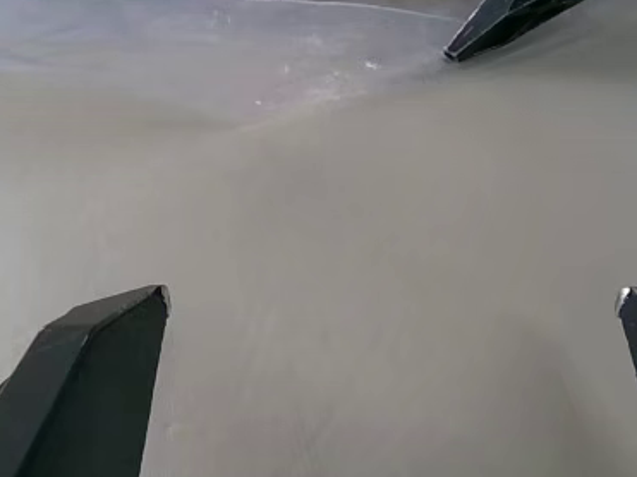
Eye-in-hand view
depth of the spot at <114, 347>
A: 14.6 inches
B: 3.1 inches
C: 31.4 inches
D: 6.8 inches
B: 3.1 inches
What's the camera's distance to the spot at <368, 234>?
A: 6.1 inches
B: 9.3 inches
A: 6.1 inches
Report the depth value at the spot at <395, 132>.
A: 3.4 inches
B: 14.5 inches
C: 7.0 inches
C: 7.0 inches
Estimate the extra distance from the camera to the spot at <179, 172> compared with the spot at <260, 397>.
A: 1.5 inches
B: 0.8 inches
A: 1.5 inches
For the spot at <280, 201> and the spot at <323, 400>, whose distance to the camera is larger?
A: the spot at <280, 201>
B: the spot at <323, 400>
A: the spot at <280, 201>
Measure how far the spot at <323, 400> and the spot at <114, 347> are from each other.
A: 3.2 inches
B: 1.5 inches
C: 2.2 inches
D: 1.0 inches
C: 2.2 inches
If I drew a straight line from the spot at <280, 201> to the spot at <179, 172>, how long would it be?
A: 2.6 inches
B: 0.6 inches
C: 1.6 inches
D: 1.0 inches
D: 1.0 inches
